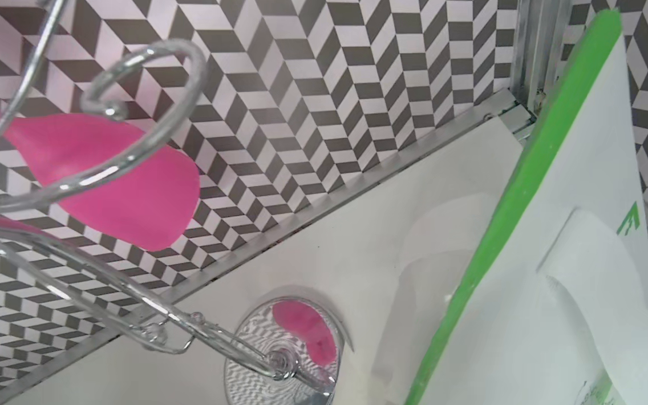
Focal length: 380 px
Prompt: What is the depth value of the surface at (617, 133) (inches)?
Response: Its depth is about 5.9 in.

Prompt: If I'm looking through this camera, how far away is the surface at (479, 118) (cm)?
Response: That's 47.2 cm.

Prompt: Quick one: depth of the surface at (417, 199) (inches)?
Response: 17.6 in, roughly.

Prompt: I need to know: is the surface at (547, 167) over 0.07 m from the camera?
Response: yes

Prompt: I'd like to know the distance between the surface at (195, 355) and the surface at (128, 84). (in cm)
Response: ~28.5 cm

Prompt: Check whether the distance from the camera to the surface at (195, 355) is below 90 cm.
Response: yes

